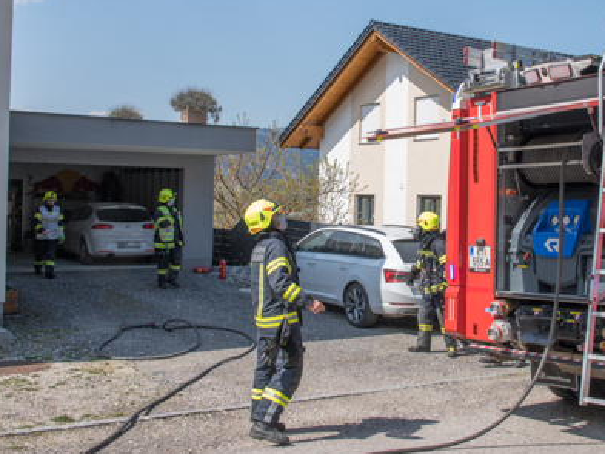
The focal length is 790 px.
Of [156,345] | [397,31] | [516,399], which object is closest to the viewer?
[516,399]

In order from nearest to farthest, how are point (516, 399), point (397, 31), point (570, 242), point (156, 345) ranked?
point (570, 242), point (516, 399), point (156, 345), point (397, 31)

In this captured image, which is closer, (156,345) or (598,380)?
(598,380)

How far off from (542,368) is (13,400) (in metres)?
4.65

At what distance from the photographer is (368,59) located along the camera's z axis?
73.4ft

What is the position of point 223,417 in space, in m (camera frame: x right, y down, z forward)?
(-0.65, 1.62, 6.91)

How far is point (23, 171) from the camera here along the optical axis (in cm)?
2216

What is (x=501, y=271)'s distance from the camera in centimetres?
659

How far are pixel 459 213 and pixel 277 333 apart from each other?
6.55 ft

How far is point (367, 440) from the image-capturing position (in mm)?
6152

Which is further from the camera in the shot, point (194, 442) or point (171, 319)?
point (171, 319)

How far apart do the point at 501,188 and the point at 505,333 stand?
1.25m

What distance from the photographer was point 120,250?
17.0 metres

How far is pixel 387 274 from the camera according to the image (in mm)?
11283

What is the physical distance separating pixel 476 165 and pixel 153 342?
16.7ft

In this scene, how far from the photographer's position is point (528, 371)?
8920 mm

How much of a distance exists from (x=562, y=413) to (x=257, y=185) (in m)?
16.4

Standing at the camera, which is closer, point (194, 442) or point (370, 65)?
point (194, 442)

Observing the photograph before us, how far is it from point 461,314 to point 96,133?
968 cm

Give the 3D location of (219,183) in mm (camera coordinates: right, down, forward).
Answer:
(-2385, -1267, 23206)

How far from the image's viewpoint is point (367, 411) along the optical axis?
23.4ft

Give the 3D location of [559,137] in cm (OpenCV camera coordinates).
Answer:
(220, -76, 652)

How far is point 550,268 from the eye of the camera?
6.30 meters
